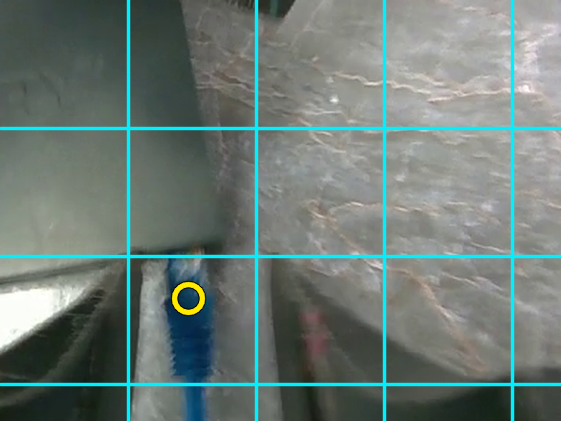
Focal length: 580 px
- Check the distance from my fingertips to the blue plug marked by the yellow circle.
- 16 millimetres
